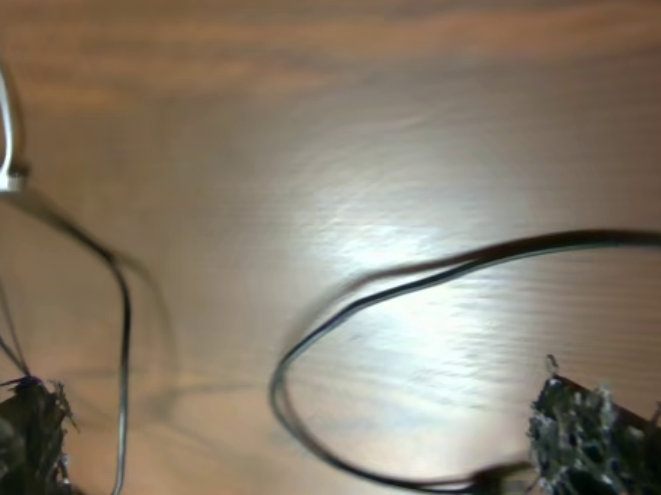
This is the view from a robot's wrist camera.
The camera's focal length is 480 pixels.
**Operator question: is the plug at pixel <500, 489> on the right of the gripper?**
Yes.

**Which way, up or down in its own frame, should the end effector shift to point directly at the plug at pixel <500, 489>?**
It's down in the gripper's frame.

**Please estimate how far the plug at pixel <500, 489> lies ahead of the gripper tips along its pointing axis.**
11.6 cm more.

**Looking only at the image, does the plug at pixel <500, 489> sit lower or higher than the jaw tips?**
In the image, the plug at pixel <500, 489> appears lower than the jaw tips.

